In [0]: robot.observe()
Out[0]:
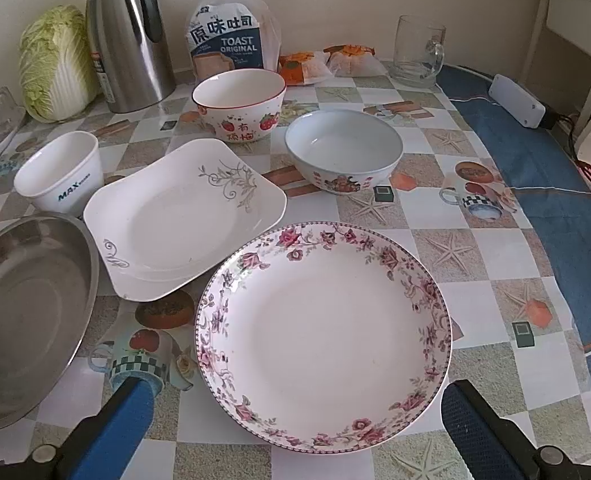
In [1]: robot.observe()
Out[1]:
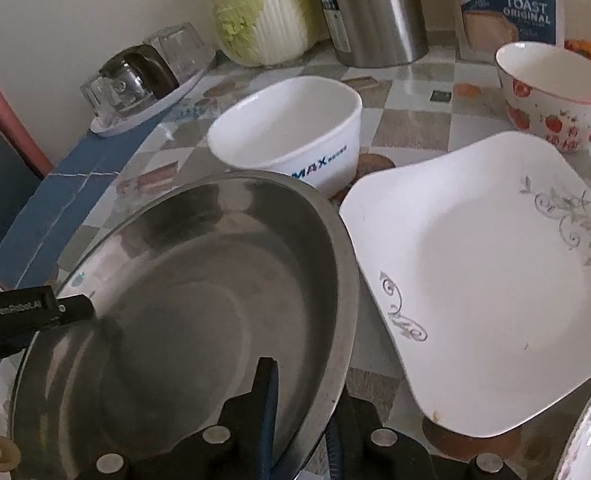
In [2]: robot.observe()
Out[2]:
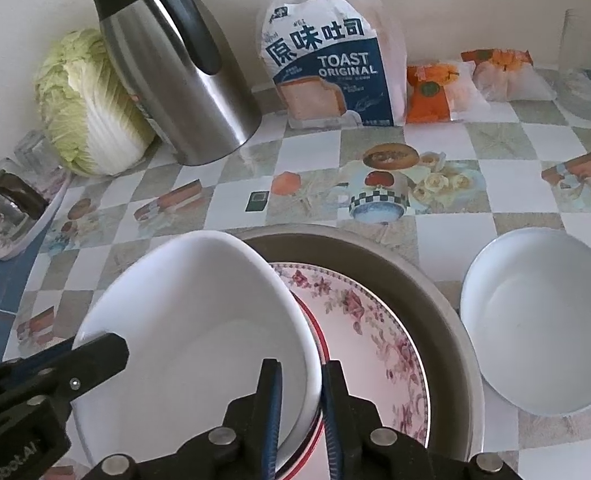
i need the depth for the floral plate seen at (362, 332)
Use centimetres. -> 19
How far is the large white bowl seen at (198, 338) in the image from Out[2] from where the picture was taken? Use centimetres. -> 16
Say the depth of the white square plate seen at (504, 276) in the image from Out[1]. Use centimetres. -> 18
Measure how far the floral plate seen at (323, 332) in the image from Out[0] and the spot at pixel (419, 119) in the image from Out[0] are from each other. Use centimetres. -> 35
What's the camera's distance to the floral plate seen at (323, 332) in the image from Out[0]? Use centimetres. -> 25
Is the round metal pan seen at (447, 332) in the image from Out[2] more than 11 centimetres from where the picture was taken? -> Yes
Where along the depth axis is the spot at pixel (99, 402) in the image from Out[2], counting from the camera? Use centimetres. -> 13
